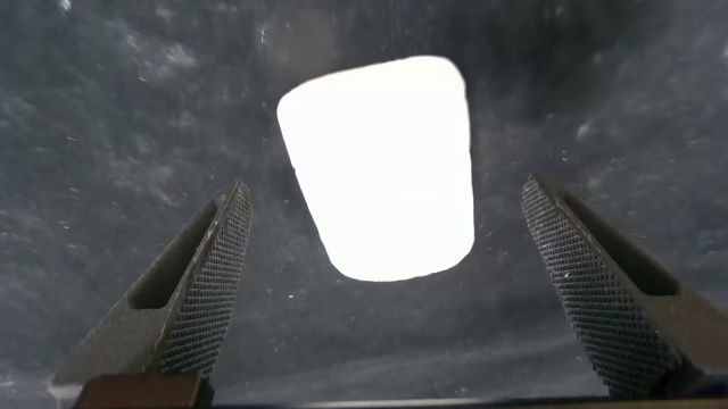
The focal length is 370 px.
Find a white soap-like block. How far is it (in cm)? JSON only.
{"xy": [372, 119], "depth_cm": 11.9}
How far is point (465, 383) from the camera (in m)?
0.249
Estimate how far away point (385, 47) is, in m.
0.120
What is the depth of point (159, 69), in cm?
12.0
